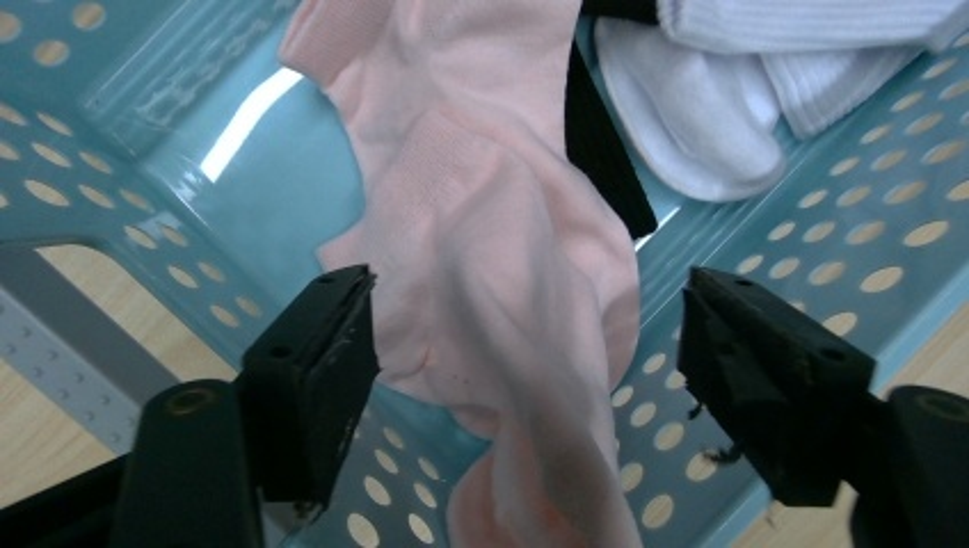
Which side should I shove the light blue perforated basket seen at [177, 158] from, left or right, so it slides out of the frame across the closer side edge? right
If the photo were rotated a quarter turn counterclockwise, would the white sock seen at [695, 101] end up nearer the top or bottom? top
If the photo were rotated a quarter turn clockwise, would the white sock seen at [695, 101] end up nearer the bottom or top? bottom
